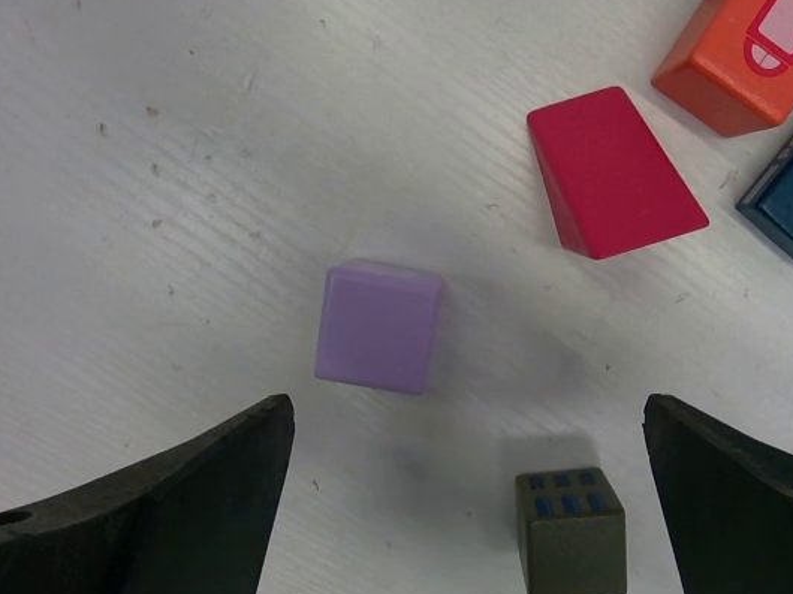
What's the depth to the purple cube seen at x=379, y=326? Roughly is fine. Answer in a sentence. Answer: The purple cube seen at x=379, y=326 has a depth from the camera of 0.15 meters.
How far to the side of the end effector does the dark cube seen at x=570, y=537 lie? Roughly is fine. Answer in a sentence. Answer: The lateral offset of the dark cube seen at x=570, y=537 from the gripper fingertips is 0.03 meters right.
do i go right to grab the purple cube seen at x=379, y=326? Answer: no
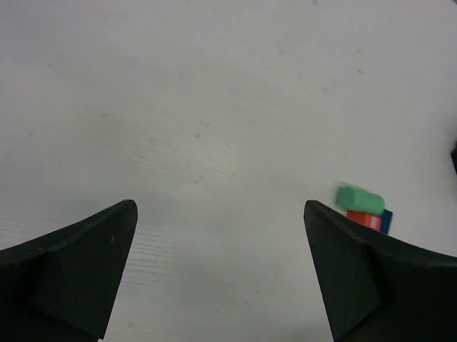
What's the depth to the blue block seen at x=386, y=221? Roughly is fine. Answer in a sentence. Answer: The blue block seen at x=386, y=221 has a depth from the camera of 0.39 meters.
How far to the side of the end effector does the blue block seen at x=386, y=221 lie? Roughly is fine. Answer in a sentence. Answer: The lateral offset of the blue block seen at x=386, y=221 from the gripper fingertips is 0.23 meters right.
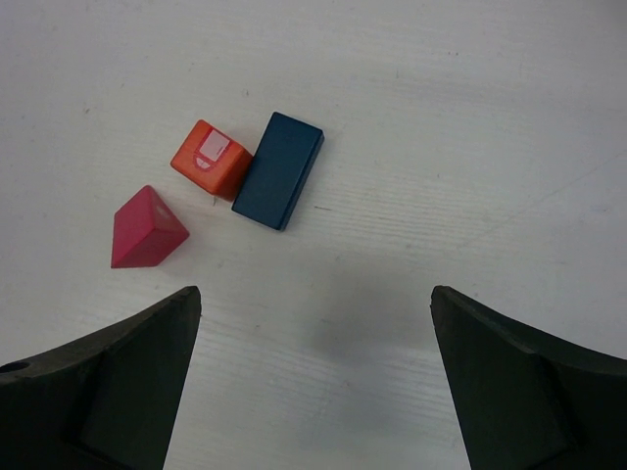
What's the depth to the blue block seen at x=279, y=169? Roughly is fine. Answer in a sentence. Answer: The blue block seen at x=279, y=169 has a depth from the camera of 0.21 meters.
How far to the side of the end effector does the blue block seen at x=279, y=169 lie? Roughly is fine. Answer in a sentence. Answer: The lateral offset of the blue block seen at x=279, y=169 from the gripper fingertips is 0.02 meters left.
